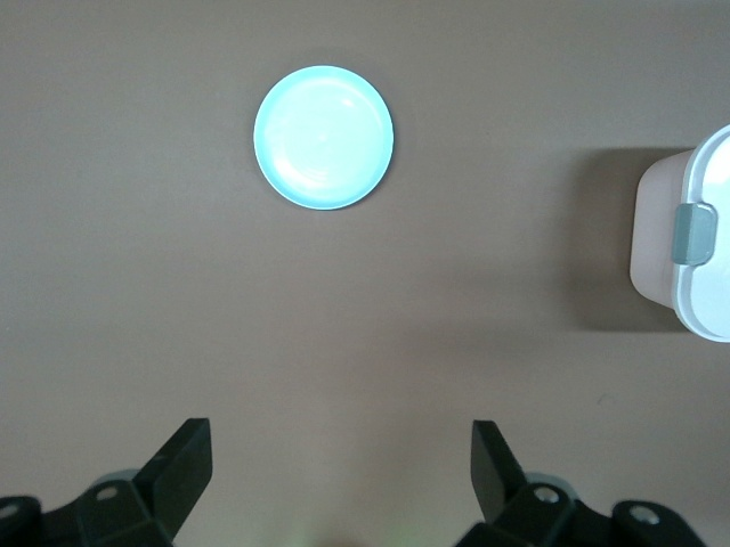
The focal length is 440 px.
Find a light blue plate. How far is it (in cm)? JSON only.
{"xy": [323, 130], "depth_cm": 59.1}
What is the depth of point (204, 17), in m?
0.580
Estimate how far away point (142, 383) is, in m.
0.651
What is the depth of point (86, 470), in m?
0.671
